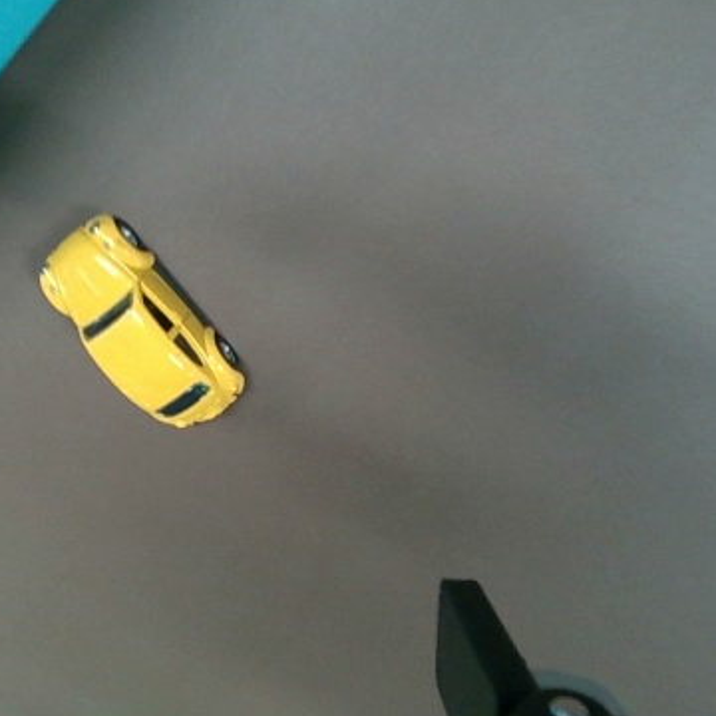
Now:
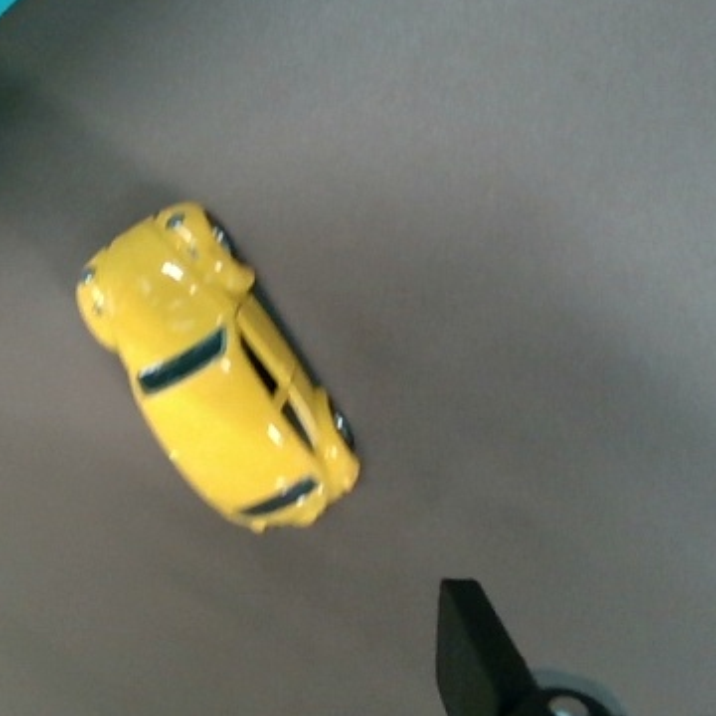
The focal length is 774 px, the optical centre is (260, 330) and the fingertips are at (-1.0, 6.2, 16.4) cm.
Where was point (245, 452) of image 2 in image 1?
[156, 371]
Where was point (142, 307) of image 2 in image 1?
[80, 284]
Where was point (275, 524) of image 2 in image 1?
[191, 420]
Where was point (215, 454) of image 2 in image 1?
[137, 374]
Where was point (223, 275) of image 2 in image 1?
[130, 258]
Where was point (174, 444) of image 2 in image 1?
[110, 370]
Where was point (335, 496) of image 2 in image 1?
[229, 398]
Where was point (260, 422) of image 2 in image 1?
[162, 350]
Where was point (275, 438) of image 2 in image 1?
[174, 360]
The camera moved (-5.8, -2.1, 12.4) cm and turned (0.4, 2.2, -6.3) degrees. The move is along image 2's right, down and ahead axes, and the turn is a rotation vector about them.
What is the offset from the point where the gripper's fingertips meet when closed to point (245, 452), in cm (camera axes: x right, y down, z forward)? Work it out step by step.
Match in image 1: (156, 371)
Lens distortion: small
Corrected for the turn = (156, 371) rotated by (-0.4, -2.2, 6.3) degrees = (121, 363)
Disparity in x = 121 - 245 = -124 px
Pixels from centre = 121 - 260 = -139 px
Depth = (focal length * move right - pixels from centre * move ahead) / disparity = (774 * (-5.8) - (-139) * 12.4) / (-124) = (-4489.2 - (-1723.6)) / (-124) = -2765.6 / (-124) = 22.3 cm
Right of the camera = (x - centre x) * depth / focal length = (245 - 260) * 22.3 / 774 = -0.4 cm
Down from the camera = (y - centre y) * depth / focal length = (452 - 330) * 22.3 / 774 = 3.5 cm
Offset = (right, down, depth) - fingertips = (-0.4, 3.5, 22.3) - (-1.0, 6.2, 16.4) = (0.6, -2.7, 5.9) cm
Would the fingertips close on that exact spot? no
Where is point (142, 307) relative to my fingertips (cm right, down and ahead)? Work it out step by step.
Match in image 1: (80, 284)
Lens distortion: small
Corrected for the turn = (80, 284) rotated by (-0.4, -2.2, 6.3) degrees = (54, 268)
Disparity in x = 54 - 142 = -88 px
Pixels from centre = 54 - 260 = -206 px
Depth = (focal length * move right - pixels from centre * move ahead) / disparity = (774 * (-5.8) - (-206) * 12.4) / (-88) = (-4489.2 - (-2554.4)) / (-88) = -1934.8 / (-88) = 22.0 cm
Right of the camera = (x - centre x) * depth / focal length = (142 - 260) * 22.0 / 774 = -3.4 cm
Down from the camera = (y - centre y) * depth / focal length = (307 - 330) * 22.0 / 774 = -0.7 cm
Offset = (right, down, depth) - fingertips = (-3.4, -0.7, 22.0) - (-1.0, 6.2, 16.4) = (-2.4, -6.9, 5.6) cm
Would the fingertips close on that exact spot? no
